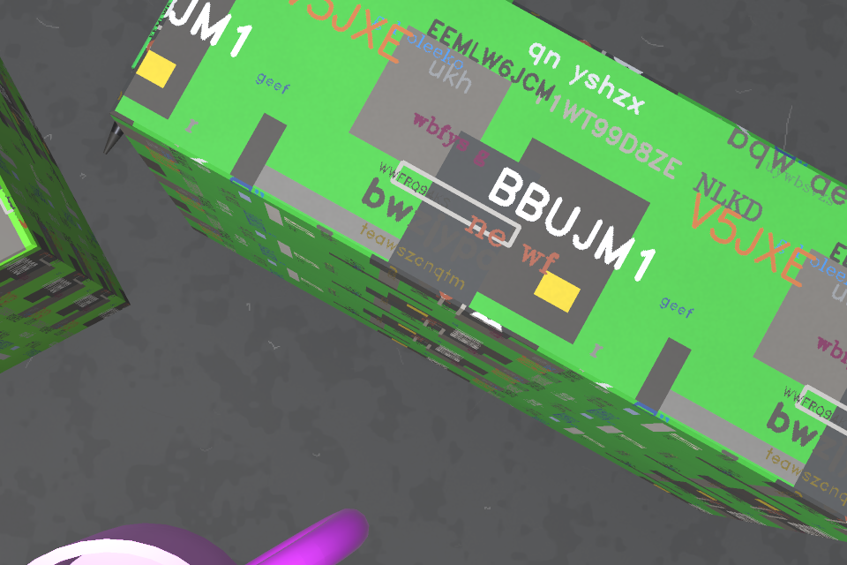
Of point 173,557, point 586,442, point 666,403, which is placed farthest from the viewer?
point 586,442

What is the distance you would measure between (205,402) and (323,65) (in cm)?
24.4

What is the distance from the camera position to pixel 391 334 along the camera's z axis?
63.0cm

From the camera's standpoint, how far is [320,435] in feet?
2.144

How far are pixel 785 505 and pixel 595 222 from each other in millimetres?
77

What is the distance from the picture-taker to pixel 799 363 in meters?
0.422

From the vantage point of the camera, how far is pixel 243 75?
42.3cm

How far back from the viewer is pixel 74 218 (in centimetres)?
60.9

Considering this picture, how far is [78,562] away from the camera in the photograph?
25.40 inches

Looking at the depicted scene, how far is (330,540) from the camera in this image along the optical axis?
567mm

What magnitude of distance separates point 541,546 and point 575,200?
0.246 metres

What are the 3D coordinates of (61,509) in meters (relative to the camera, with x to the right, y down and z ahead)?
(-0.099, 0.062, 0.650)

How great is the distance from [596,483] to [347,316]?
0.082 metres

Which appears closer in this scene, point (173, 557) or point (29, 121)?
point (173, 557)

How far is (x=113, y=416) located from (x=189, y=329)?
3.1 centimetres

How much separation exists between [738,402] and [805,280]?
0.97 inches

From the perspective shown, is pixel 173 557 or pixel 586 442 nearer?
pixel 173 557

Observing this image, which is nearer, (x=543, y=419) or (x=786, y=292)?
(x=786, y=292)

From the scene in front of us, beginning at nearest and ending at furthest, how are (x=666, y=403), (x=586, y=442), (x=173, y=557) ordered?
(x=666, y=403)
(x=173, y=557)
(x=586, y=442)

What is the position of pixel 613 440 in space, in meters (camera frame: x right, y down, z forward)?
(0.044, 0.037, 0.556)

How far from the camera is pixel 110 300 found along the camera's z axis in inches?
24.27

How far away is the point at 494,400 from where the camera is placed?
65.6cm

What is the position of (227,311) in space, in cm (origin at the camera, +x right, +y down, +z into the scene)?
(-5.4, 0.8, 65.5)
